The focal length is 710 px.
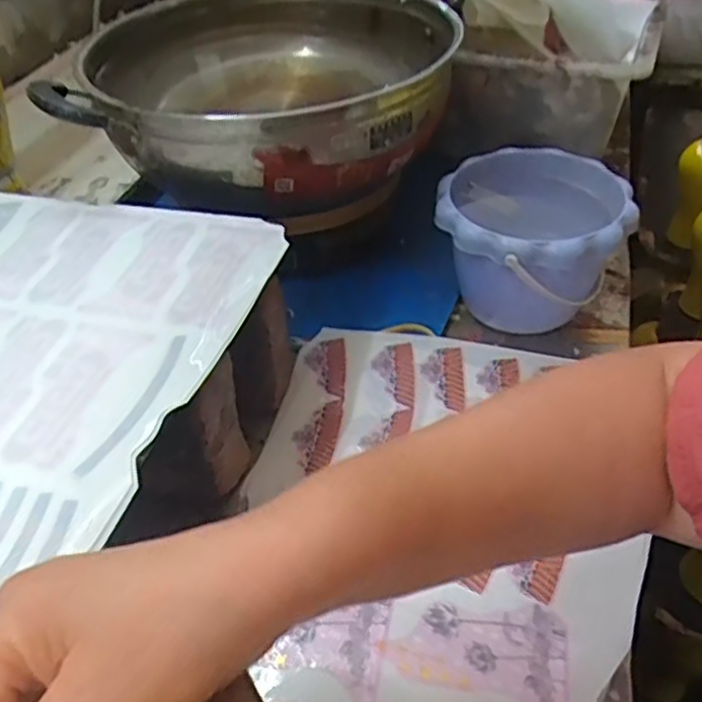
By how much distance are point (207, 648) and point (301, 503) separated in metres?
0.05

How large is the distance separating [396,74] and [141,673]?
64.8 centimetres

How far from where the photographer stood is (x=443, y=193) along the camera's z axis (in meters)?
0.59

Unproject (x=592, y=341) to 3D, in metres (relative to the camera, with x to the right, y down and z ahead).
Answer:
(0.211, -0.008, 0.618)

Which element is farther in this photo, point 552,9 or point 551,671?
point 552,9

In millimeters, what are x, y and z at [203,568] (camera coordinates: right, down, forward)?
(-47, 70, 226)

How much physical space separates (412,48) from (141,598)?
61.6 cm

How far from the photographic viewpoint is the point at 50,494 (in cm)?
36.2

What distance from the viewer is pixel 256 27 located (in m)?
0.73

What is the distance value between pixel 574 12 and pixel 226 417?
1.789ft

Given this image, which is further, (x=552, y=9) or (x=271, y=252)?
(x=552, y=9)

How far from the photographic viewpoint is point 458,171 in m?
0.60

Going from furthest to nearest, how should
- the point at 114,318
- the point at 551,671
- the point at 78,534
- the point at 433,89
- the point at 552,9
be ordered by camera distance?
1. the point at 552,9
2. the point at 433,89
3. the point at 114,318
4. the point at 551,671
5. the point at 78,534

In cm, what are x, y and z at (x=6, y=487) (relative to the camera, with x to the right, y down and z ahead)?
(-17.8, 7.1, 36.8)

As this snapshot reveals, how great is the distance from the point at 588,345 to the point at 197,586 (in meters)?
0.47

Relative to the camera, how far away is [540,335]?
61.6cm

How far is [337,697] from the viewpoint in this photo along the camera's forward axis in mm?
389

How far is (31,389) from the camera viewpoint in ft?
1.37

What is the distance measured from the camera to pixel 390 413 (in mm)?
560

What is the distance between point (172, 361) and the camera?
16.69 inches

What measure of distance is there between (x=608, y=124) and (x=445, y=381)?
0.37 m

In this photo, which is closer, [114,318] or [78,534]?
[78,534]

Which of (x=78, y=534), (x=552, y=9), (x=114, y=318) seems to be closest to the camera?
(x=78, y=534)
